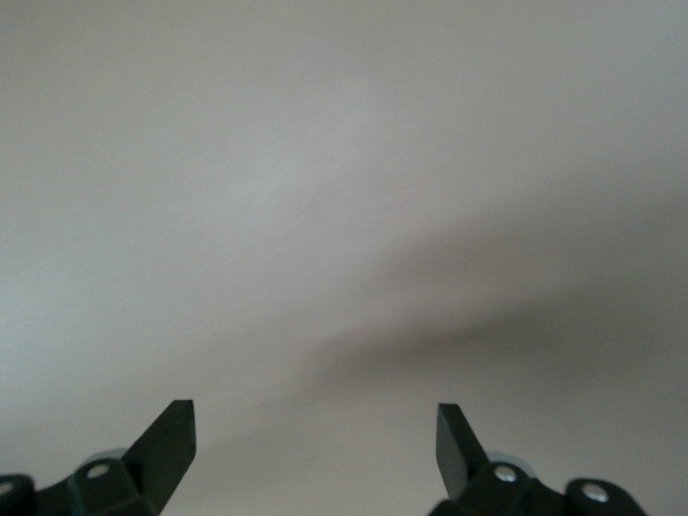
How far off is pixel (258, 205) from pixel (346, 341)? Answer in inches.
4.4
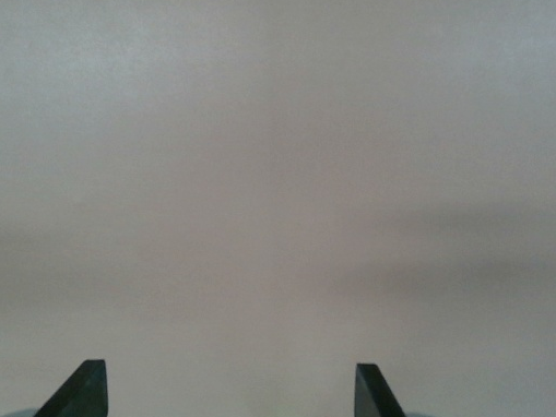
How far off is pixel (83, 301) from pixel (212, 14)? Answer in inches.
17.6
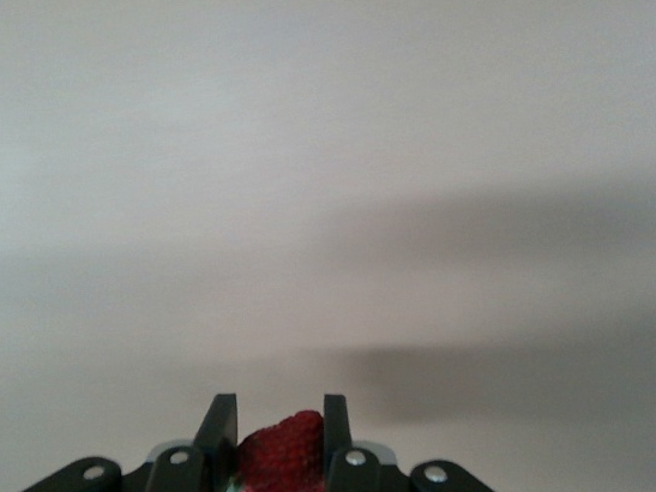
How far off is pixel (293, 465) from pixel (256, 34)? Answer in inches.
6.8
